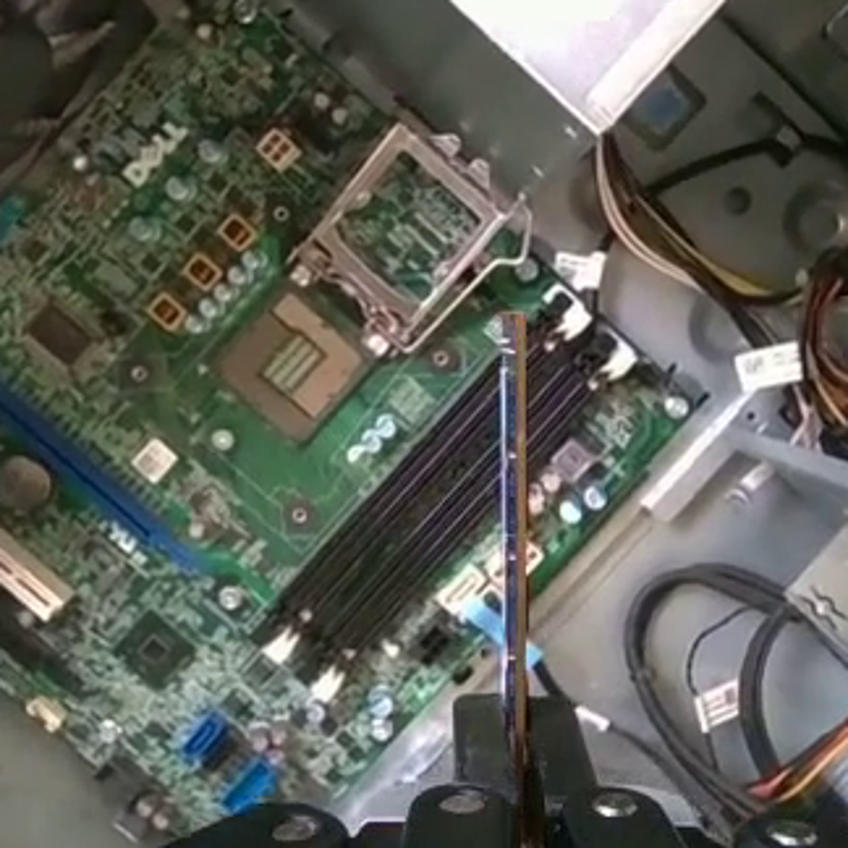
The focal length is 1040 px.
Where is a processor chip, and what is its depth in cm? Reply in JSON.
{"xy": [289, 365], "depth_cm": 36.2}
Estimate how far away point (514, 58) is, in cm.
21.8
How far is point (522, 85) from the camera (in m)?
0.230
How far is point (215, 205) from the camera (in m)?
0.358
